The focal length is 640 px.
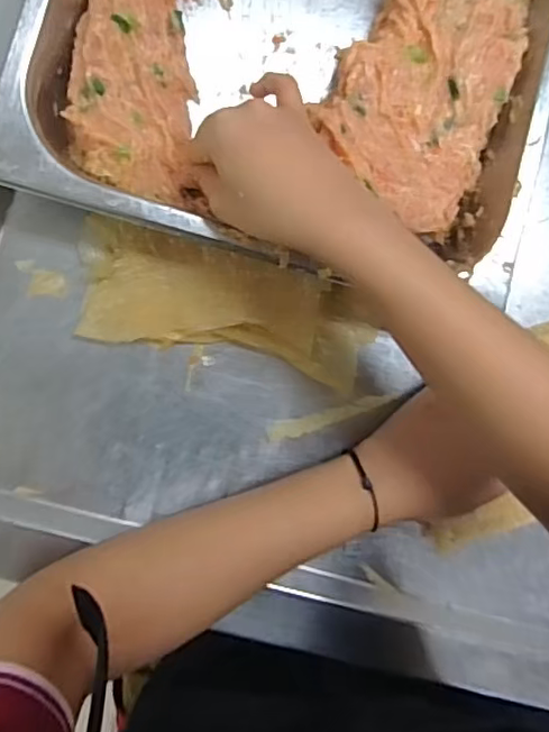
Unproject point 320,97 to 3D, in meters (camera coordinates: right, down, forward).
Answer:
(0.031, -0.192, 0.424)

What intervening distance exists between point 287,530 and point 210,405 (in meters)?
0.098

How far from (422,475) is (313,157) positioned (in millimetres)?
207

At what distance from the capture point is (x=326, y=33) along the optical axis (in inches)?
16.43

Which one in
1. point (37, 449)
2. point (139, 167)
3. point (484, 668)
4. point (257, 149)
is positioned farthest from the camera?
point (484, 668)

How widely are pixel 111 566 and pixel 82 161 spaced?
0.239 metres

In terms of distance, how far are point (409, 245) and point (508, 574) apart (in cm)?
28.4

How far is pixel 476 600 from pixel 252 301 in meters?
0.264

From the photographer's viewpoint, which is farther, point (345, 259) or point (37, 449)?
point (37, 449)

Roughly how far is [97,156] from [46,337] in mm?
121

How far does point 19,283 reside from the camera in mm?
406

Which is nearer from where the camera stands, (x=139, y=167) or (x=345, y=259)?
(x=345, y=259)

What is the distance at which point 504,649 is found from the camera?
48.0 cm

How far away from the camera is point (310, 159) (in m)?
0.300

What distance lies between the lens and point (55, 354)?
409 mm

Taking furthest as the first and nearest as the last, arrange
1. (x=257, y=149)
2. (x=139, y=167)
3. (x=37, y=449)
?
(x=37, y=449) → (x=139, y=167) → (x=257, y=149)

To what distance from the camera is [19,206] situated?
398mm

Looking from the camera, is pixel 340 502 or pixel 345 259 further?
pixel 340 502

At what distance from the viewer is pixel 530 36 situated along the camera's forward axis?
1.301 ft

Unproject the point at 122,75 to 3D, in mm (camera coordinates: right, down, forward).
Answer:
(-95, -181, 368)

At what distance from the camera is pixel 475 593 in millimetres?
480

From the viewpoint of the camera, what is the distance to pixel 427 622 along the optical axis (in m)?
0.476

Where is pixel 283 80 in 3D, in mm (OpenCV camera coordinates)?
(4, -169, 349)
